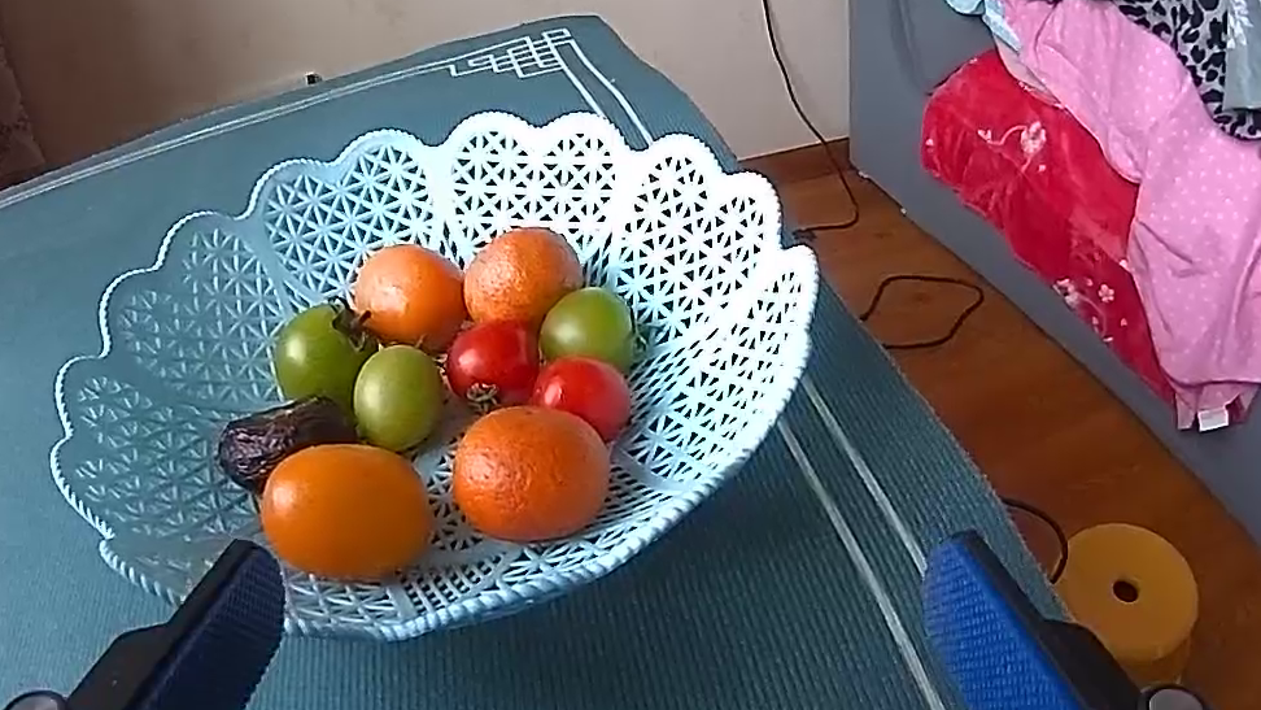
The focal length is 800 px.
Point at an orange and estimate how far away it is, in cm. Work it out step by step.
Position in the image: (528, 469)
Opposite edges: (453, 474), (609, 474)
Apparent size = 609 - 453 = 156 px
True size ~ 3.8 cm
Distance = focal length * true size / apparent size = 800 * 3.8 / 156 = 19.5 cm
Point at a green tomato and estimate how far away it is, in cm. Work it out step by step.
Position in the image: (585, 322)
Opposite edges: (544, 321), (633, 332)
Apparent size = sqrt((633 - 544)**2 + (332 - 321)**2) = 90 px
True size ~ 2.7 cm
Distance = focal length * true size / apparent size = 800 * 2.7 / 90 = 24.0 cm
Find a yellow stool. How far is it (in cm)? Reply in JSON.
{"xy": [1126, 586], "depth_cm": 75.9}
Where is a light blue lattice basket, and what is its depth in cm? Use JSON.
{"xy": [679, 235], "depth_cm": 26.5}
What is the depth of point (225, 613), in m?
0.090
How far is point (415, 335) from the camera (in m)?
0.257
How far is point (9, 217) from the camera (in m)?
0.456
